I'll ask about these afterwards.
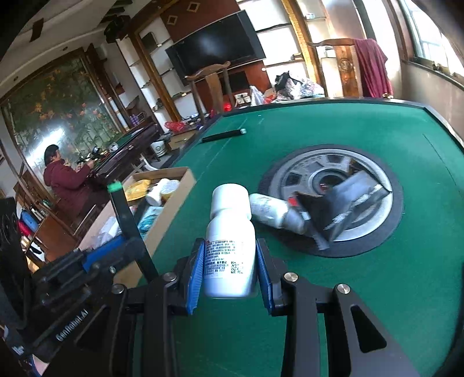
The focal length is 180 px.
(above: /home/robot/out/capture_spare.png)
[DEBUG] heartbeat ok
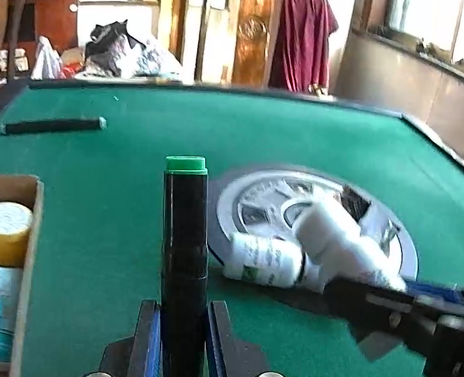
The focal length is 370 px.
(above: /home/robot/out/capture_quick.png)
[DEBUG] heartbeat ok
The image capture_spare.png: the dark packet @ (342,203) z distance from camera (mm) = 161
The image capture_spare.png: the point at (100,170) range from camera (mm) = 1257
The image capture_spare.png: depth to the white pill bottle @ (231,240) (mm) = 102
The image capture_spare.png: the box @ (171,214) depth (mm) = 304
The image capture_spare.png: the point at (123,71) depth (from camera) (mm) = 2191
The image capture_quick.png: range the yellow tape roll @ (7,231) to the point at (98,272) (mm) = 76
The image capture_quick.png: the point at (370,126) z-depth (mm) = 684
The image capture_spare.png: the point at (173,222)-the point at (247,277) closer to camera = point at (247,277)
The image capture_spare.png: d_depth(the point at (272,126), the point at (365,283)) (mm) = 327
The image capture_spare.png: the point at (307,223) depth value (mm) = 173
